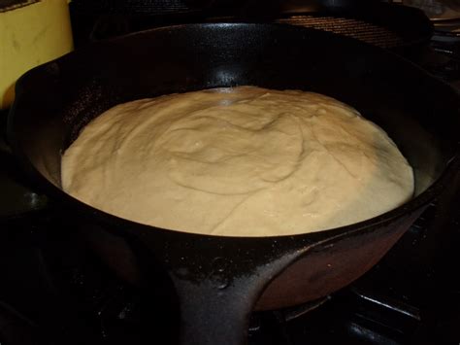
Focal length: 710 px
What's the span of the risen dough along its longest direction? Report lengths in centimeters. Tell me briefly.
22.0 cm or so.
